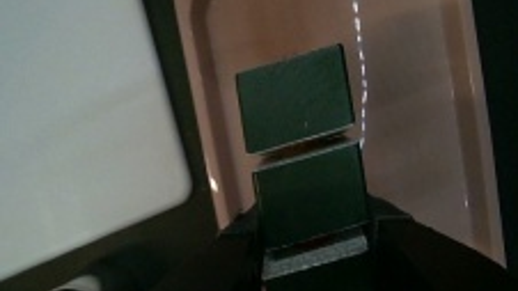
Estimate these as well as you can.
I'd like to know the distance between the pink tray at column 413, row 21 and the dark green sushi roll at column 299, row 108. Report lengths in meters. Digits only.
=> 0.122
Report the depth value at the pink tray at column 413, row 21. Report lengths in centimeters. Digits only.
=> 19.5
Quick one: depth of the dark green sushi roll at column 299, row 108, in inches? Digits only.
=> 4.1
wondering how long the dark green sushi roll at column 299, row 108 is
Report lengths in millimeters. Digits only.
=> 31
